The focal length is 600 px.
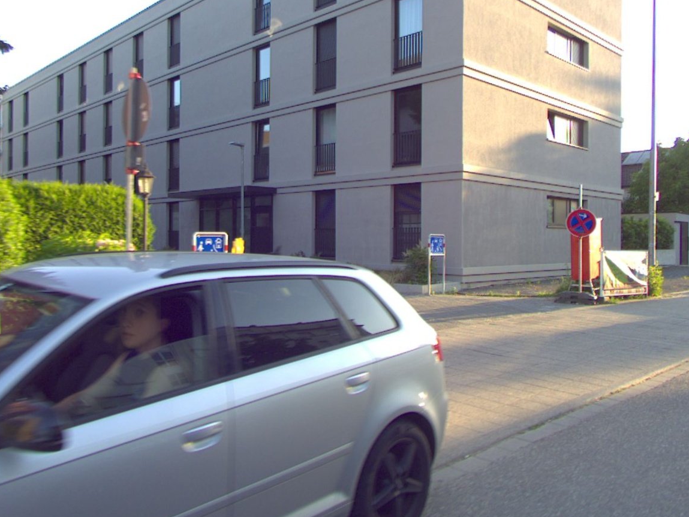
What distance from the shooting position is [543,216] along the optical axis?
21.1 m

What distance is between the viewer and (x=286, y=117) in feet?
72.8

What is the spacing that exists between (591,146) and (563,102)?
2700 mm

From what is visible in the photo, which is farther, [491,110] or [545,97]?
[545,97]

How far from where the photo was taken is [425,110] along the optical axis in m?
18.2

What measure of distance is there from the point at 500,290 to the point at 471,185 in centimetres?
309

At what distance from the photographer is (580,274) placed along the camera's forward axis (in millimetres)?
14481

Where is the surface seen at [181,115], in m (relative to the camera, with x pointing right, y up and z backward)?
(-7.65, 6.44, -26.90)

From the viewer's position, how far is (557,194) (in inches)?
880

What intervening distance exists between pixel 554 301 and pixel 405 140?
7404 mm

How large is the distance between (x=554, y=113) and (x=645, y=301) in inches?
459

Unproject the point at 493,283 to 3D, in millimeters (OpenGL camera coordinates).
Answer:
(4311, -690, -18436)

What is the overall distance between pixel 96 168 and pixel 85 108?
382cm

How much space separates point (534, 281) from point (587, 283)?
4470 millimetres

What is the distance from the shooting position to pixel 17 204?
6645mm

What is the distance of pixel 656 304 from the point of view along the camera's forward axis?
13459mm

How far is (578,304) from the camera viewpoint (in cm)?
1304

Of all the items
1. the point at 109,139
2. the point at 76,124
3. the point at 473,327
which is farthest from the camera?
the point at 76,124

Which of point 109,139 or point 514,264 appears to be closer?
point 514,264

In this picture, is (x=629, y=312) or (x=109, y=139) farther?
(x=109, y=139)

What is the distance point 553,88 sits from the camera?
70.1ft

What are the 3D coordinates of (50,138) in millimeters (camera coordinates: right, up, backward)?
(-19483, 7639, -37015)

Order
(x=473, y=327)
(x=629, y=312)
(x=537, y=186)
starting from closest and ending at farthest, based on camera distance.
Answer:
(x=473, y=327) < (x=629, y=312) < (x=537, y=186)
